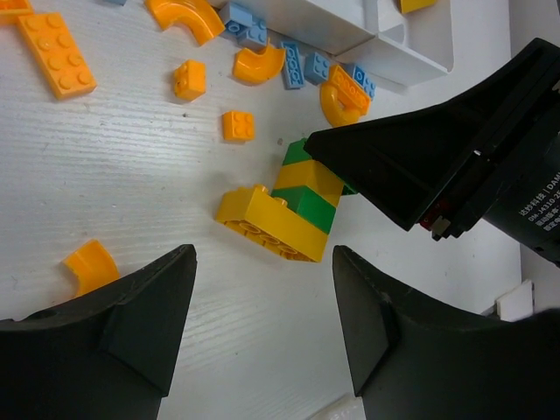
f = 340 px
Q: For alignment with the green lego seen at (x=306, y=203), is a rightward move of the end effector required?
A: Yes.
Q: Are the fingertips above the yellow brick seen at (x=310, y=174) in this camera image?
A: No.
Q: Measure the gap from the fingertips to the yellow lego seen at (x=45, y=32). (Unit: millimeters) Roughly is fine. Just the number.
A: 130
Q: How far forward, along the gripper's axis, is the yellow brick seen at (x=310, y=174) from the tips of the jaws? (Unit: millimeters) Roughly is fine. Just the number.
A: 68
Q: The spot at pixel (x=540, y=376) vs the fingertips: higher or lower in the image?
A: Lower.
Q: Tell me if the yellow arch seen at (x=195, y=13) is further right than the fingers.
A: No.
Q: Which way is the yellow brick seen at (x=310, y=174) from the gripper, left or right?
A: right
